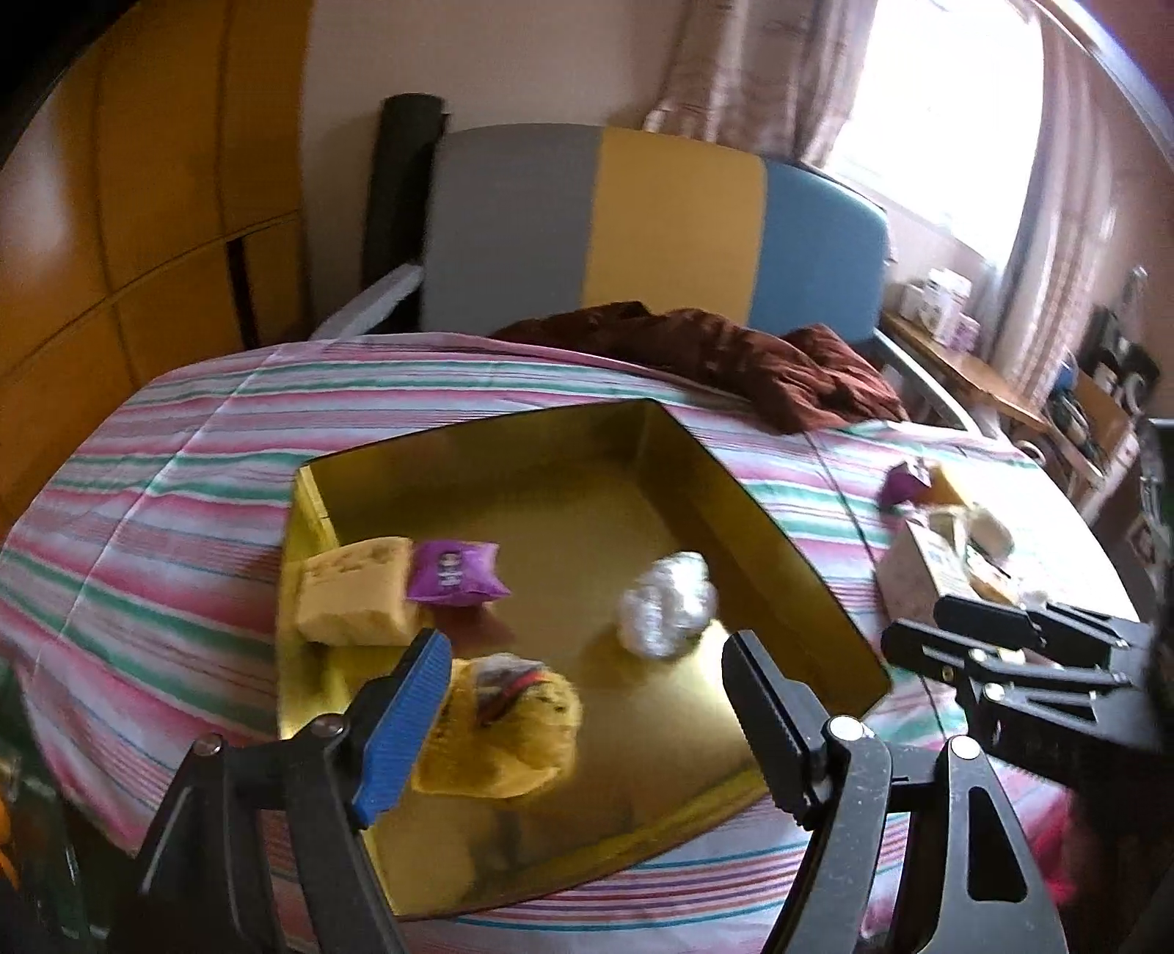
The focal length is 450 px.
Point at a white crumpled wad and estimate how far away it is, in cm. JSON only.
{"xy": [668, 602], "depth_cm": 23.7}
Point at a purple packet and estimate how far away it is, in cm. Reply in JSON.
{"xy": [456, 573], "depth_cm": 23.6}
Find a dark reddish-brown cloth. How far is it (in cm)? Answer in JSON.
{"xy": [734, 353], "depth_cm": 45.6}
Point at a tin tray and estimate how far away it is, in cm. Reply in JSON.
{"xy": [529, 456], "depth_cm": 34.1}
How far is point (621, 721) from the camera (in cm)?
21.4
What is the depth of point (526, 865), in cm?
15.6
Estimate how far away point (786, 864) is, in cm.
15.5
